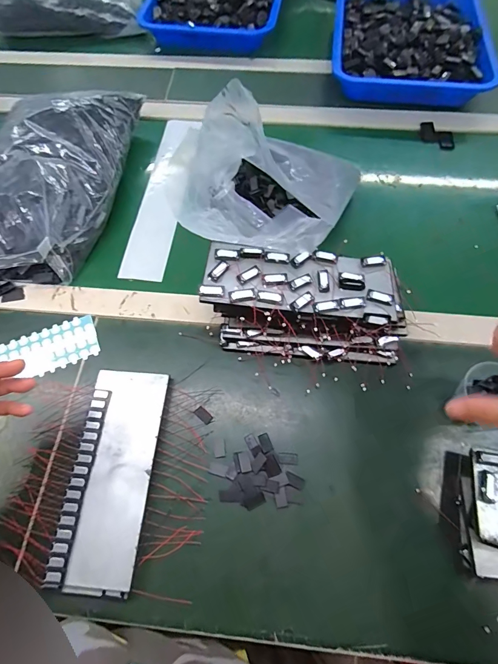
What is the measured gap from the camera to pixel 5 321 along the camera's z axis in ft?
1.42

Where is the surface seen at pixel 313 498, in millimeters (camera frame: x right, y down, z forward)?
(65, 169, 346)

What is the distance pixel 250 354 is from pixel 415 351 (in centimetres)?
19.5

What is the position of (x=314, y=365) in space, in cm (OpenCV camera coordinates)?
(7.6, 3.8, 39.4)

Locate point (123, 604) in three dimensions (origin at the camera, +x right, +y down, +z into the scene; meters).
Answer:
(-0.113, 0.245, 0.307)

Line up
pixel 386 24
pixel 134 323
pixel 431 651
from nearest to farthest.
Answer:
pixel 431 651
pixel 134 323
pixel 386 24

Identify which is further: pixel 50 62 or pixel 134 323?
pixel 50 62

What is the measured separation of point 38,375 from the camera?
1.316 ft

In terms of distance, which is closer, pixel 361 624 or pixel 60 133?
pixel 361 624

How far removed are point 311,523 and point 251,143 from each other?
0.40 meters

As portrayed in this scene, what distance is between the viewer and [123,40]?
2.251 ft

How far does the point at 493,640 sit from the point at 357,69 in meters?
0.75

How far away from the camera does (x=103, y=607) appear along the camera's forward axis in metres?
0.31

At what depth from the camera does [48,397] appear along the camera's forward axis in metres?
0.39

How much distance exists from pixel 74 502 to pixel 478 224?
613 millimetres

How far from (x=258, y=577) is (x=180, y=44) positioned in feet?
2.83

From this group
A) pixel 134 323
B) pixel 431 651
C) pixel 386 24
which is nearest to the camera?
pixel 431 651

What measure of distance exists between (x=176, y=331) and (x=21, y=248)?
23.3 cm

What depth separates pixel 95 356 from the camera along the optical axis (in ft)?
1.35

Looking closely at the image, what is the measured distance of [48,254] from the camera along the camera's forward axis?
43.1cm

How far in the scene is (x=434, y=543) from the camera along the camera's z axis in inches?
12.91

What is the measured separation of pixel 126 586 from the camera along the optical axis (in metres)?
0.30
